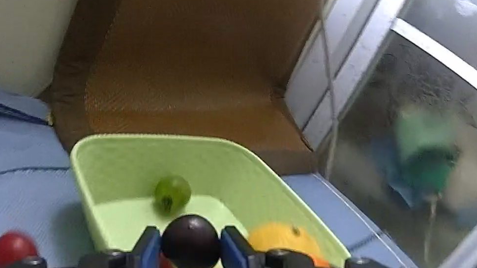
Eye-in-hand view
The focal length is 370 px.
At a constant speed, which of the dark purple grape @ 189,241 or the green grape @ 172,192 would the camera reach sooner if heading straight for it? the dark purple grape
If the dark purple grape @ 189,241 tows the yellow-orange fruit @ 278,239 behind it, which way is the pair heading in the image, left or right? left
For an observer opposite the camera and looking at it, does the yellow-orange fruit @ 278,239 appear to the right of the dark purple grape @ 189,241? no
A hand reaching in from which edge of the photo is less likely to knock the light green basket @ 88,157, right or left? right
Suppose a depth sensor read the green grape @ 172,192 as exactly as far away as the dark purple grape @ 189,241, and the reading for the dark purple grape @ 189,241 was accurate. Was the reading for the green grape @ 172,192 too low or too high? too low
